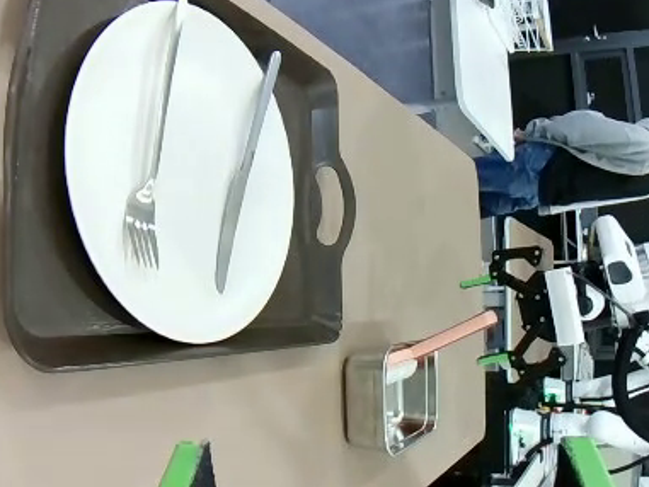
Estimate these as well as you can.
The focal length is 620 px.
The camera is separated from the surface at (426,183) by 39 inches.
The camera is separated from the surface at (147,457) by 16 inches.
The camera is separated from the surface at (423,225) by 38 inches.
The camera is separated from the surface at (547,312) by 25 inches.
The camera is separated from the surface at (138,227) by 16 inches.
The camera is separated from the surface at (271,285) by 21 inches.
